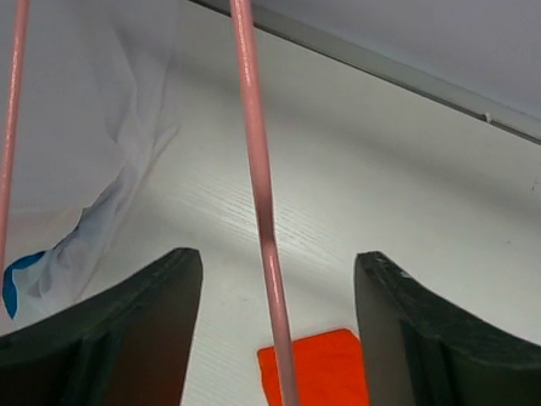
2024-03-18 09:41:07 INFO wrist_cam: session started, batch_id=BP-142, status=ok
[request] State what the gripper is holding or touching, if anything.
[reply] Nothing that can be seen
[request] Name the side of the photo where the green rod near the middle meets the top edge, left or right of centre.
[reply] Left of centre, but the rod is pink, not green
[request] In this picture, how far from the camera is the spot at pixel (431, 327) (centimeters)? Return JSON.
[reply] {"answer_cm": 8.2}
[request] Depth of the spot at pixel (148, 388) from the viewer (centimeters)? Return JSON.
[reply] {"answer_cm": 9.9}
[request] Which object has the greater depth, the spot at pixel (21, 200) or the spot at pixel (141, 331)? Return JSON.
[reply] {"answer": "spot at pixel (21, 200)"}
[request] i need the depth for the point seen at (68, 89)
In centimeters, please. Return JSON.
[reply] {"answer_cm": 38.2}
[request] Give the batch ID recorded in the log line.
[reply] The batch ID is BP-142.
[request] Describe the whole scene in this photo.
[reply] Two dark gripper fingers reach in from the bottom corners over a pale, white surface, with a bright red-orange piece lying between them. A thin pink rod or cord runs from the top of the view to the bottom, and another is at the left edge. White fabric with a bit of blue is bunched at the left, and a grey strip runs along the upper right.
